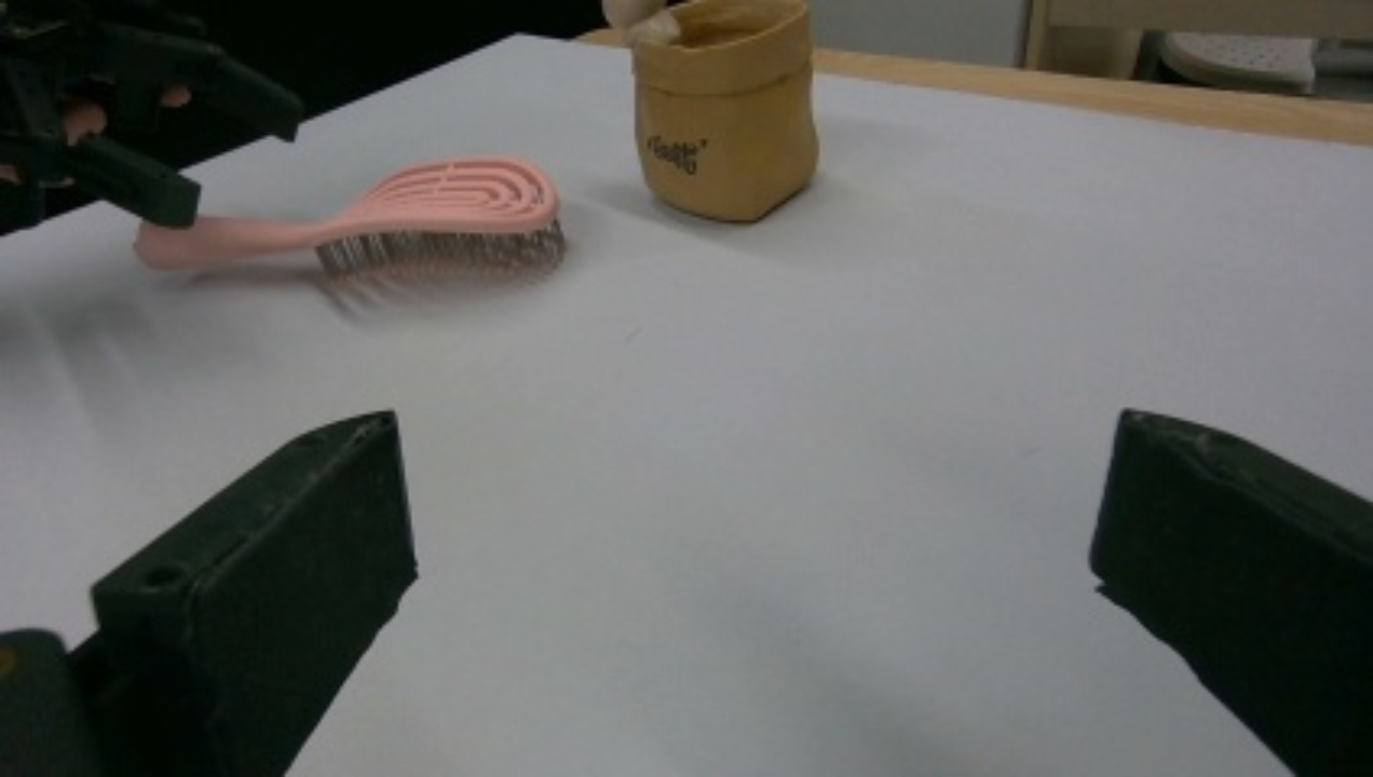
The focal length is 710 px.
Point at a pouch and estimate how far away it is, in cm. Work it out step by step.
Pixel: (726, 105)
Endpoints: (637, 116), (812, 106)
Span in the image = sqrt((812 - 637)^2 + (116 - 106)^2) = 175 px
Actual span: about 7.5 cm
Distance = focal length * actual span / span in the image = 710 * 7.5 / 175 = 30.4 cm
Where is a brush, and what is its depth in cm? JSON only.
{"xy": [380, 218], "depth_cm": 30.8}
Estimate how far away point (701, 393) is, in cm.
23.5
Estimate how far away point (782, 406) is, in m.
0.22
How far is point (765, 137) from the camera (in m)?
0.29
